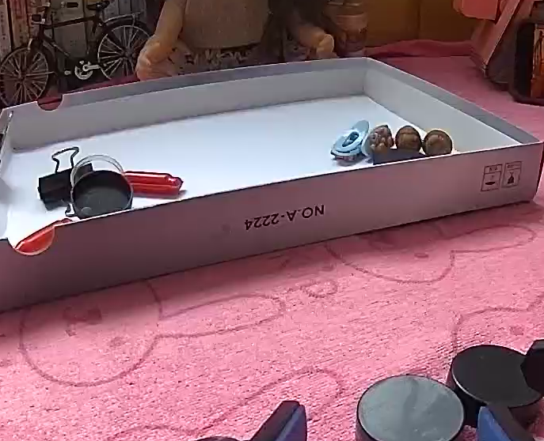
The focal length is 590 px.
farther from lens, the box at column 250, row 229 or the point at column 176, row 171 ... the point at column 176, row 171
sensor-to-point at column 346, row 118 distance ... 43.9 centimeters
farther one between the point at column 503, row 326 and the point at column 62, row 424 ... the point at column 503, row 326
